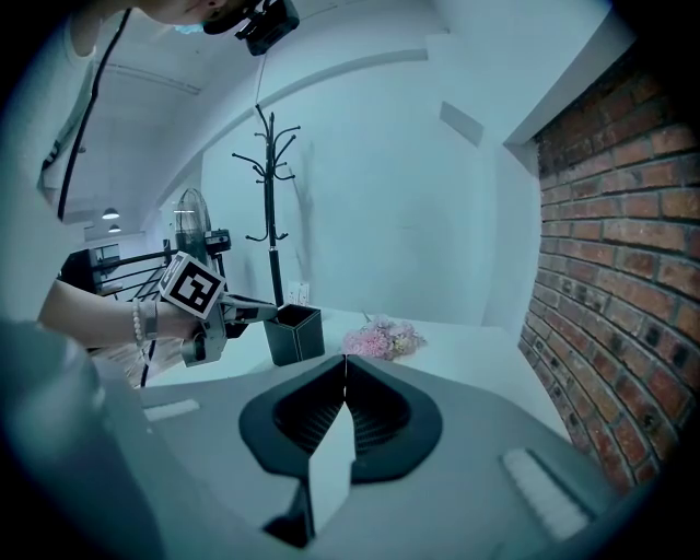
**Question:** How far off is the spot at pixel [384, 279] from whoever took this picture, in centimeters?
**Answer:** 84.1 centimeters or so.

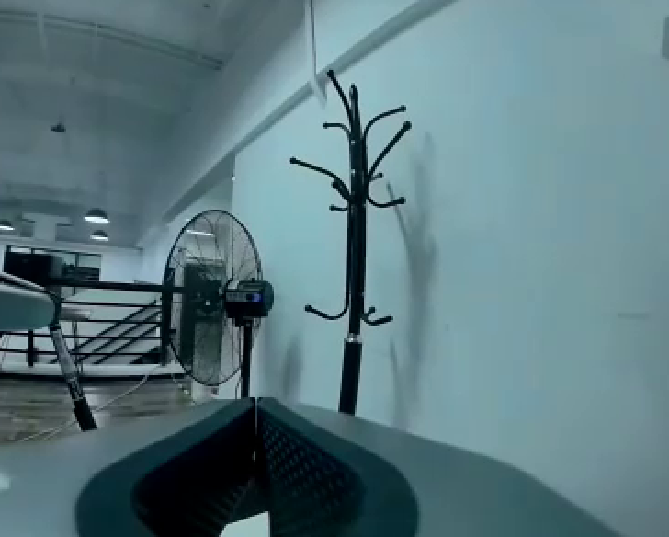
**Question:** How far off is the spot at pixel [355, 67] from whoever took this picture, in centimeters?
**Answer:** 109.8 centimeters or so.

